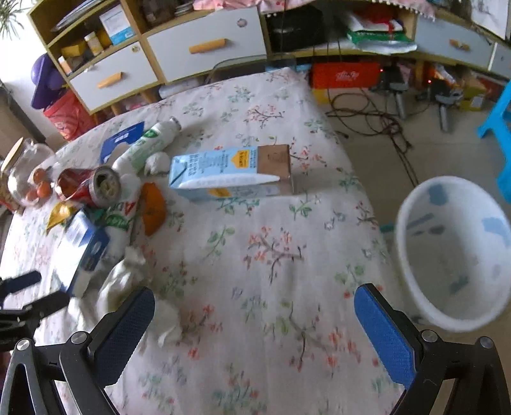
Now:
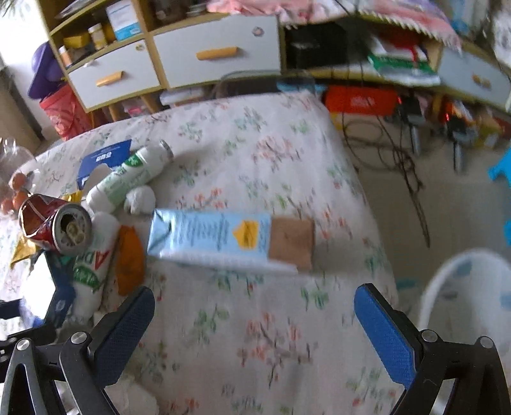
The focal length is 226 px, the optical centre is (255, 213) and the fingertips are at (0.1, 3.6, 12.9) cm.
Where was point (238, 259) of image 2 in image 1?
[236, 176]
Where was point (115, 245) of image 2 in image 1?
[139, 198]
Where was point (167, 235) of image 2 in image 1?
[184, 171]
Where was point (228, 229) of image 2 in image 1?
[228, 158]
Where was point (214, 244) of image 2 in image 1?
[218, 168]
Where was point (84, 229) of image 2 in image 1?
[114, 186]
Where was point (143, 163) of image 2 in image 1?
[158, 134]
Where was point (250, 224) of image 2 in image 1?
[243, 152]
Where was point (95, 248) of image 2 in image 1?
[124, 200]
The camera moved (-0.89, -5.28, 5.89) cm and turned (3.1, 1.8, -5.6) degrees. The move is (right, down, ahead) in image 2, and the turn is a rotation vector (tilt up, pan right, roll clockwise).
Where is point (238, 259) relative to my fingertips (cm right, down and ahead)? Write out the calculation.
In image 1: (236, 176)
Lens distortion: small
Corrected for the turn = (236, 176) rotated by (-3.1, -1.8, 5.6) degrees = (232, 186)
Parallax in y = 186 − 259 = -73 px
Pixels from centre = 186 − 213 = -27 px
Depth = (focal length × move down − pixels from centre × move ahead) ÷ parallax = (226 × (-5.28) − (-27) × 5.89) ÷ (-73) = (-1193.28 − (-159.03)) ÷ (-73) = -1034.25 ÷ (-73) = 14.2 cm
Right of the camera = (x − centre x) × depth ÷ focal length = (238 − 255) × 14.2 ÷ 226 = -1.1 cm
Down from the camera = (y − centre y) × depth ÷ focal length = (259 − 213) × 14.2 ÷ 226 = 2.9 cm
Offset = (right, down, depth) − fingertips = (-1.1, 2.9, 14.2) − (0.1, 3.6, 12.9) = (-1.2, -0.7, 1.3) cm
Would closing now pinch that exact spot? maybe
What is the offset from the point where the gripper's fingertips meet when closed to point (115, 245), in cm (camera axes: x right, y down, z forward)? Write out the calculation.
In image 1: (139, 198)
Lens distortion: too large to triangulate
Depth by eye ≈ 19.7 cm
Right of the camera ≈ -14.3 cm
Down from the camera ≈ 3.3 cm
Offset = (right, down, depth) − fingertips = (-14.3, 3.3, 19.7) − (0.1, 3.6, 12.9) = (-14.4, -0.3, 6.8) cm
Would closing now pinch that exact spot? no
